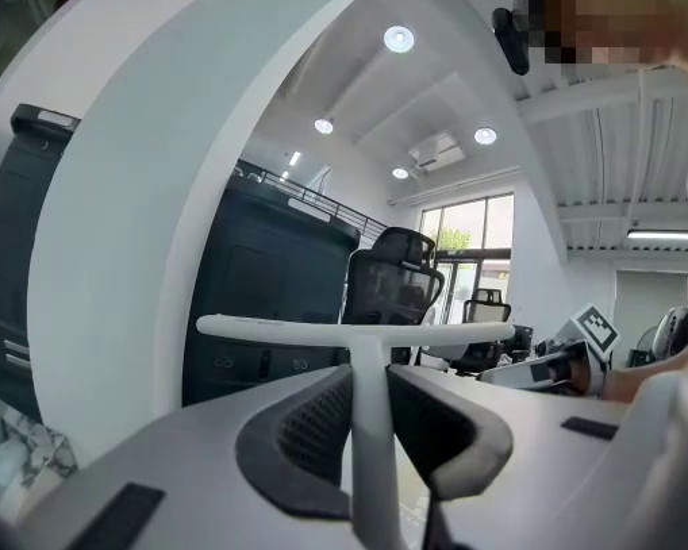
- Quick one: depth of pixel (369, 92)? A rough figure will do.
- About 3.7 m from the camera.
- Quick one: depth of pixel (404, 161)? A rough figure will do.
- About 5.6 m from the camera.
- Quick one: depth of pixel (479, 206)? A rough figure will do.
- About 4.8 m from the camera.
- Quick one: depth of pixel (377, 81)? A rough figure will do.
- About 3.3 m from the camera.
- Quick one: depth of pixel (220, 108)? A rough figure will do.
- About 0.2 m from the camera.
- Quick one: depth of pixel (366, 315)? A rough figure will do.
- About 1.0 m from the camera.
- Where along the depth axis is pixel (331, 179), counting from the camera? A rough figure will do.
- Estimated at 5.7 m.
- Can you measure pixel (220, 108) to pixel (377, 81)? A rough figure will do.
- About 5.1 m.
